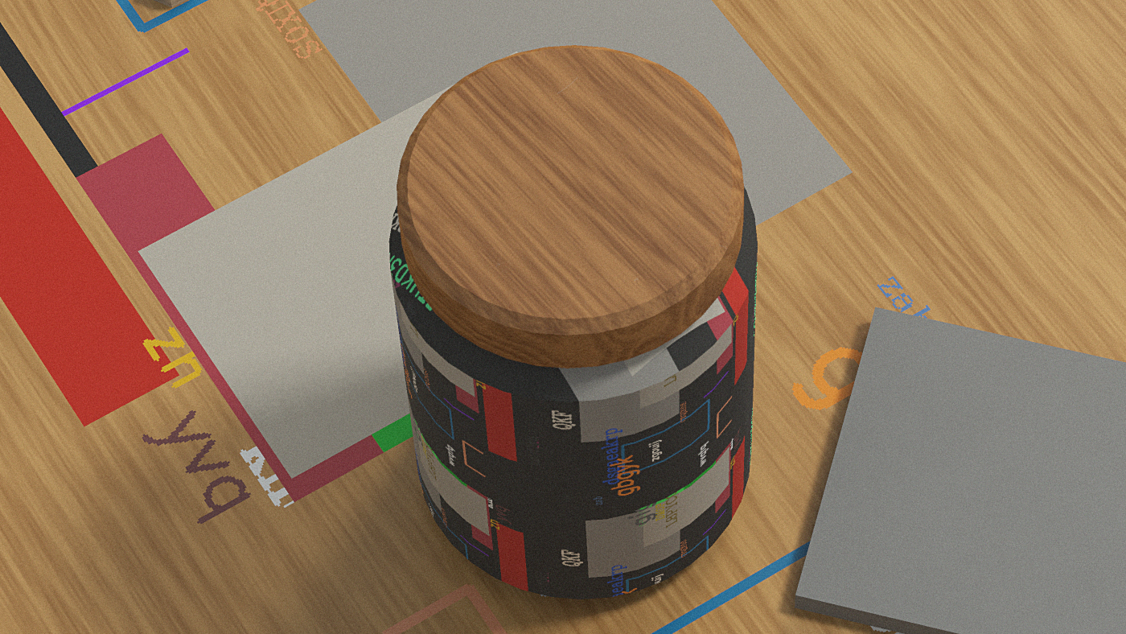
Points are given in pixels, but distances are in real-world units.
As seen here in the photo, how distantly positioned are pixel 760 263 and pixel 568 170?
11.7cm

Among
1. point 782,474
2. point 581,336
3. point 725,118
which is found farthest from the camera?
point 725,118

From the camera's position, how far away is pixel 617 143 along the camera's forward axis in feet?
2.018

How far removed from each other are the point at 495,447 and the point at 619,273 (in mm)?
49

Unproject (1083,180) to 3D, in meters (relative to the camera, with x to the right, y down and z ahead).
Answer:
(0.108, -0.028, 0.729)

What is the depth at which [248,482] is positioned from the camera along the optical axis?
0.698 meters

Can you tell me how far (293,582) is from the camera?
0.686 meters

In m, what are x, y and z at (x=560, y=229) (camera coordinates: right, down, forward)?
(0.000, -0.015, 0.606)

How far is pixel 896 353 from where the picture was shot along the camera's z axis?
0.703m

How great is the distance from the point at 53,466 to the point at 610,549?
0.391 feet

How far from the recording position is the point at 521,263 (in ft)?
1.977

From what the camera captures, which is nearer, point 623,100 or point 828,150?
point 623,100

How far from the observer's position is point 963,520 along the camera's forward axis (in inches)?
26.87

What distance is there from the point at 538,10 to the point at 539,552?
0.146 meters

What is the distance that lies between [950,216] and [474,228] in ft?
0.500

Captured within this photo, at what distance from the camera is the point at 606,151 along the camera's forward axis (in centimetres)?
61.4

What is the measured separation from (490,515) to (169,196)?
12.1 centimetres

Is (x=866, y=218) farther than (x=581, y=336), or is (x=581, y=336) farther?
(x=866, y=218)

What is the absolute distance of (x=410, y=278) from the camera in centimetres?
62.2

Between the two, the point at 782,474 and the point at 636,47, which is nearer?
the point at 782,474

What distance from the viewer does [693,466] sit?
0.647 meters

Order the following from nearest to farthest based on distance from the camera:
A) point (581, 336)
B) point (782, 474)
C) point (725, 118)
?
point (581, 336), point (782, 474), point (725, 118)

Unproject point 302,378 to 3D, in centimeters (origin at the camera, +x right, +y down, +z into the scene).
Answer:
(-5.3, 1.2, 71.0)
